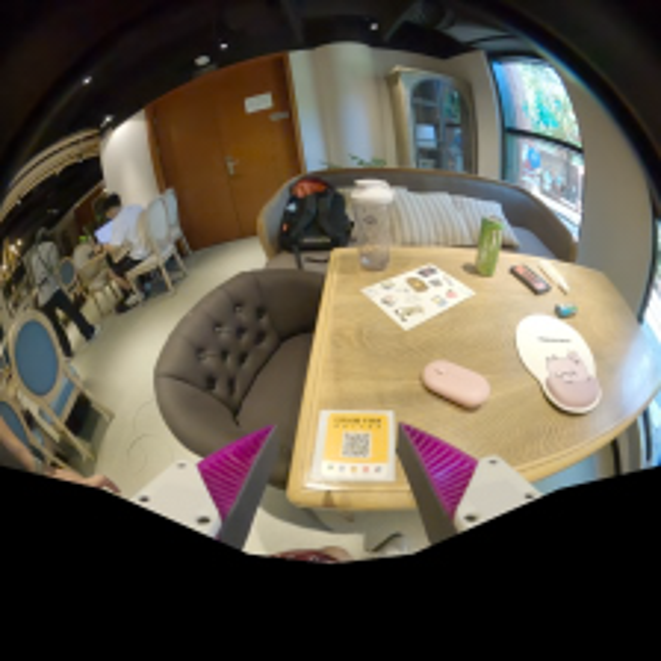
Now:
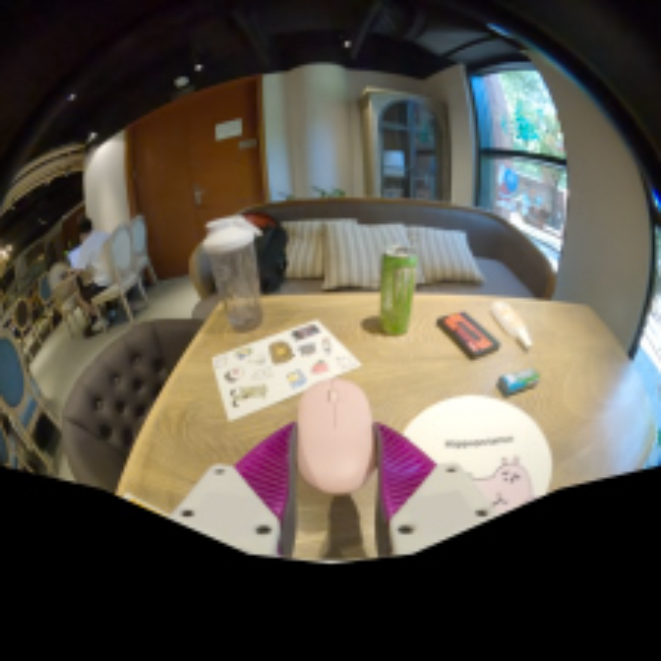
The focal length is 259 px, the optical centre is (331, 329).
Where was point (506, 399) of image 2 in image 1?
[561, 320]
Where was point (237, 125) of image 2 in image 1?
[267, 98]
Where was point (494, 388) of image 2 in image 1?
[553, 312]
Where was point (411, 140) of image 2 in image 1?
[441, 115]
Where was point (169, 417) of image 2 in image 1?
[346, 335]
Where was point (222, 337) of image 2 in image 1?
[359, 275]
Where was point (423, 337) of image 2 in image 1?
[504, 279]
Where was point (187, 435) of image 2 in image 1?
[373, 345]
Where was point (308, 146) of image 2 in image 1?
[341, 118]
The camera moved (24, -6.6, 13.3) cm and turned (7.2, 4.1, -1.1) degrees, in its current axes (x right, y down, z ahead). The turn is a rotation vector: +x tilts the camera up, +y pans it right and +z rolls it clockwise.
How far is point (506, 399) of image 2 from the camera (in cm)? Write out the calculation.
Match in image 1: (561, 320)
Lens distortion: too large to triangulate
Depth ≈ 31.6 cm
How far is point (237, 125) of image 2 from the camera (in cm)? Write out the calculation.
Match in image 1: (267, 98)
Lens distortion: too large to triangulate
Depth ≈ 212.0 cm
